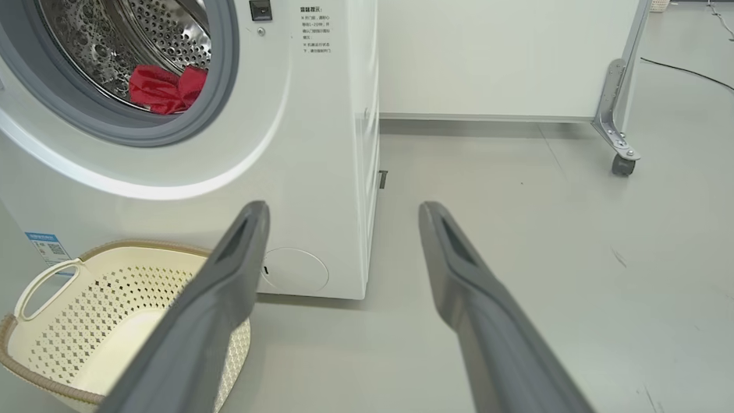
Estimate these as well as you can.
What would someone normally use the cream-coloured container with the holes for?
It is normally used for holding or carrying laundry.
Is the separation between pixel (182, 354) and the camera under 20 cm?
Yes
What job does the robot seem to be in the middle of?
Loading or unloading laundry
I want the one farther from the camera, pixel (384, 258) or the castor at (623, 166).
The castor at (623, 166)
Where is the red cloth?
Inside the washing machine drum
